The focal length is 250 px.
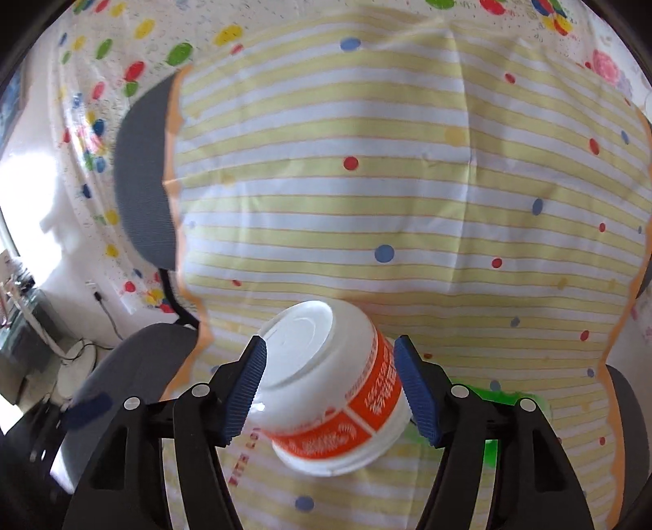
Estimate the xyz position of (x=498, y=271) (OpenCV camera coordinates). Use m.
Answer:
(0.143, -0.005, 0.177)

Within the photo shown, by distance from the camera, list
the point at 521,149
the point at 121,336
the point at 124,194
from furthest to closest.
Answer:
the point at 121,336
the point at 124,194
the point at 521,149

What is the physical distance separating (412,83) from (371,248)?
0.127m

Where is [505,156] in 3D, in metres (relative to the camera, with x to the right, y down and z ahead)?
(0.129, -0.089, 0.133)

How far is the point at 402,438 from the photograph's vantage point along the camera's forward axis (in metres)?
0.182

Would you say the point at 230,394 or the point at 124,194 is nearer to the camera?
the point at 230,394

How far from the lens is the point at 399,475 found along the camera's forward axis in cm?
15.4

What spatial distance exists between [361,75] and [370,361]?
0.188m

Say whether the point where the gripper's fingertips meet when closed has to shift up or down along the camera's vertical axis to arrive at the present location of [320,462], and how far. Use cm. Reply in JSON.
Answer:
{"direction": "down", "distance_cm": 8.8}

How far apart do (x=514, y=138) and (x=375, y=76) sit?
112 mm

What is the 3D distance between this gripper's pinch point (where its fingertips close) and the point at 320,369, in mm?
16

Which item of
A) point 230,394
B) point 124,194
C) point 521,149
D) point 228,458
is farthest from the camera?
point 124,194

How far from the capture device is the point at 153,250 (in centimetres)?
29.0

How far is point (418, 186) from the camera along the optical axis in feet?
0.511

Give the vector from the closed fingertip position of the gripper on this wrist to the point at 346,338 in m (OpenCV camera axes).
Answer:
(0.010, 0.000, 0.017)

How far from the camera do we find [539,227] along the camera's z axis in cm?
15.0

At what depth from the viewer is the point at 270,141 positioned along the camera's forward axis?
168 millimetres

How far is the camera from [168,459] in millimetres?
171

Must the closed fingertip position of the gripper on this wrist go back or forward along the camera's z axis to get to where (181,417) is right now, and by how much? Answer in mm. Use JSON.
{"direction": "back", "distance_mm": 72}

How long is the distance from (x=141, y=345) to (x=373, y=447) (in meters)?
0.357

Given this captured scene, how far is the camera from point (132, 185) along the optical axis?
246 mm

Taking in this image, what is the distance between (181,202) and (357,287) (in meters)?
0.205

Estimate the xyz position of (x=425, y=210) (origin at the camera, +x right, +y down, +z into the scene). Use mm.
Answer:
(68, -48, 163)

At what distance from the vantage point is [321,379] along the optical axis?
13.0 cm

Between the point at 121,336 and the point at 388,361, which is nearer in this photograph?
the point at 388,361

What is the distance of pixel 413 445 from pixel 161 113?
1.421 ft

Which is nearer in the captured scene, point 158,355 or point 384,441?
point 384,441
